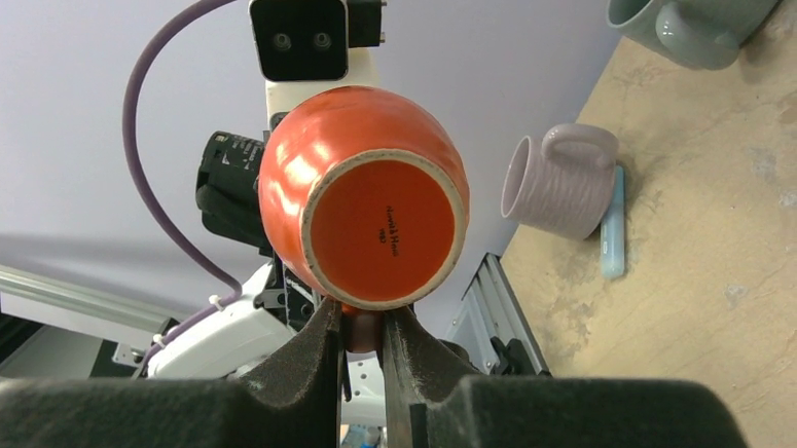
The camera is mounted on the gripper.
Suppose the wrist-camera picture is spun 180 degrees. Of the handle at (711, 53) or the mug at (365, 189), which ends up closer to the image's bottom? the handle
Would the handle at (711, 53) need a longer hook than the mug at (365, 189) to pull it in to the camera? yes
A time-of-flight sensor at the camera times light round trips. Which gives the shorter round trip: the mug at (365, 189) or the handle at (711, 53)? the mug
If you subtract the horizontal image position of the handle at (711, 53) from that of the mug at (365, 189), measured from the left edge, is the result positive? no
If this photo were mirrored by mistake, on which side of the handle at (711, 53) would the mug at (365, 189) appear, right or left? right
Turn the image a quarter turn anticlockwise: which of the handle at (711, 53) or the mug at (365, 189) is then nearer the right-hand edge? the mug
